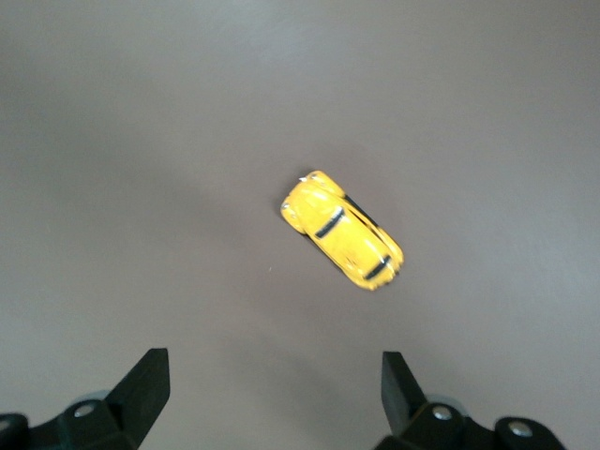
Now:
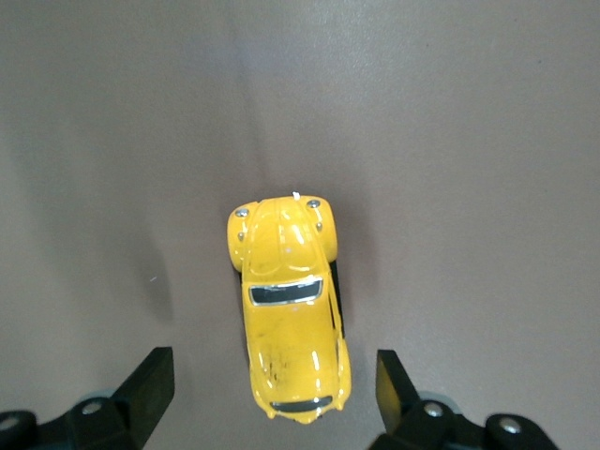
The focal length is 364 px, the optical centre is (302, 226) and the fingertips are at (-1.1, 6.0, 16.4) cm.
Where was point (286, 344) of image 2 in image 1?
[347, 244]
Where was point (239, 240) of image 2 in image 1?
[293, 218]
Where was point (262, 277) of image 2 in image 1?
[315, 226]
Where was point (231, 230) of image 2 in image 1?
[286, 217]
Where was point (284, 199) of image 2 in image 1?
[299, 184]
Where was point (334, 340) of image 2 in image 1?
[370, 229]
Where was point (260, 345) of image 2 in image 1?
[337, 254]
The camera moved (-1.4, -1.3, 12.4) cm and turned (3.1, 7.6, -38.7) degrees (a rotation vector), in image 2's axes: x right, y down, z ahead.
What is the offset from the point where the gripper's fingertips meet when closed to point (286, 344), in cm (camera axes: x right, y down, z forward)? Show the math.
In image 1: (347, 244)
Lens distortion: small
With the camera's turn undone = (347, 244) rotated by (-3.1, -7.6, 38.7) degrees = (275, 271)
Parallax in y = 271 − 344 = -73 px
Pixels from centre = 271 − 226 = 45 px
Depth = (focal length × move down − pixels from centre × move ahead) ÷ parallax = (364 × (-1.3) − 45 × 12.4) ÷ (-73) = (-473.2 − 558) ÷ (-73) = -1031.2 ÷ (-73) = 14.1 cm
Right of the camera = (x − centre x) × depth ÷ focal length = (286 − 302) × 14.1 ÷ 364 = -0.6 cm
Down from the camera = (y − centre y) × depth ÷ focal length = (344 − 226) × 14.1 ÷ 364 = 4.6 cm
From the fingertips = (right, down, depth) − fingertips = (-0.6, 4.6, 14.1) − (-1.1, 6.0, 16.4) = (0.5, -1.4, -2.3) cm
Is that point where the fingertips would close? maybe
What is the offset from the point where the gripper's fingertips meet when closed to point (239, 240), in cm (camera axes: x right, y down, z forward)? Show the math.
In image 1: (293, 218)
Lens distortion: small
With the camera's turn undone = (293, 218) rotated by (-3.1, -7.6, 38.7) degrees = (249, 217)
Parallax in y = 217 − 240 = -23 px
Pixels from centre = 217 − 226 = -9 px
Depth = (focal length × move down − pixels from centre × move ahead) ÷ parallax = (364 × (-1.3) − (-9) × 12.4) ÷ (-23) = (-473.2 − (-111.6)) ÷ (-23) = -361.6 ÷ (-23) = 15.7 cm
Right of the camera = (x − centre x) × depth ÷ focal length = (239 − 302) × 15.7 ÷ 364 = -2.7 cm
Down from the camera = (y − centre y) × depth ÷ focal length = (240 − 226) × 15.7 ÷ 364 = 0.6 cm
From the fingertips = (right, down, depth) − fingertips = (-2.7, 0.6, 15.7) − (-1.1, 6.0, 16.4) = (-1.6, -5.4, -0.7) cm
Is that point where the fingertips would close? no
